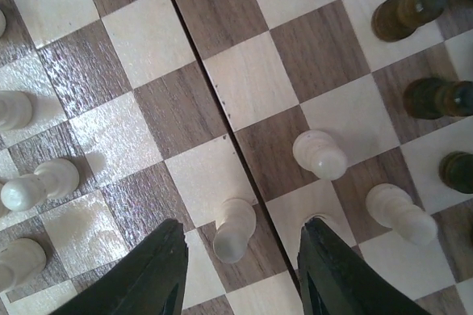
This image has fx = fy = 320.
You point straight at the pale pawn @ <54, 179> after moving 2.8 inches to the left and 0.1 inches up.
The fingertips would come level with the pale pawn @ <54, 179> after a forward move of 0.9 inches.
